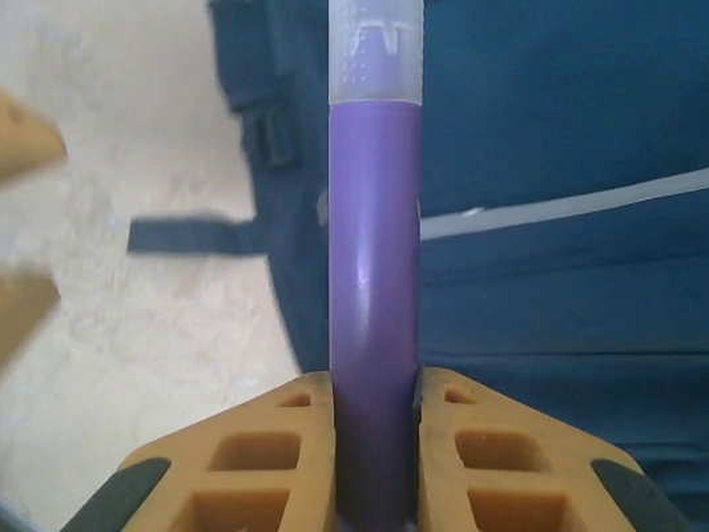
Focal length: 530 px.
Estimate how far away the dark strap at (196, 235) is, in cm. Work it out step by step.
Real size ≈ 2.6 cm
Edge pixels: (196, 255), (197, 216)
Size in pixels = √((197 - 196)² + (255 - 216)²) = 39 px
Depth = focal length · real size / size in pixels = 530 · 2.6 / 39 = 35.3 cm
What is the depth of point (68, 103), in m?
0.44
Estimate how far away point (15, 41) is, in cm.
49.6
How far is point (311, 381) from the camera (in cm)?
8.6
